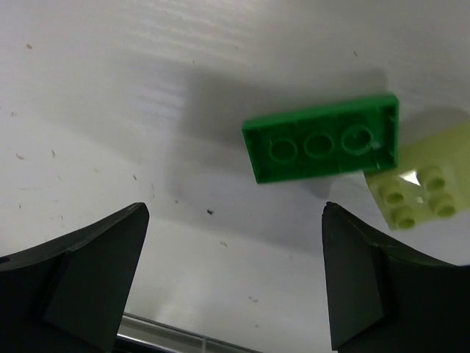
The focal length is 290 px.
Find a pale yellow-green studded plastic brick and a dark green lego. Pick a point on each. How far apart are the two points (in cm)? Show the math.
Pale yellow-green studded plastic brick: pixel (427, 189), depth ~ 12.0 cm
Dark green lego: pixel (348, 136), depth ~ 12.6 cm
Gap across the image ~ 3.9 cm
Depth gap = 12.6 - 12.0 = 0.6 cm
Total distance = sqrt(gap across the image**2 + depth gap**2) = sqrt(3.9**2 + 0.6**2) = 3.9 cm
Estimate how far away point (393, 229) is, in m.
0.140
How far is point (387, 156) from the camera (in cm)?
12.5
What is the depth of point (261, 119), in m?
0.132
